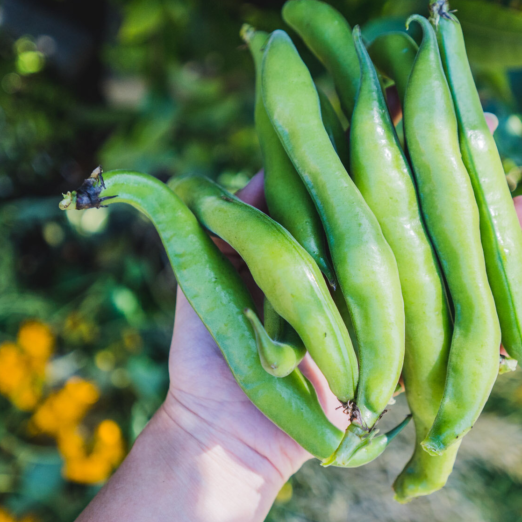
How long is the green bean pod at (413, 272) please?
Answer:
I'd put the green bean pod at (413, 272) at 191 mm.
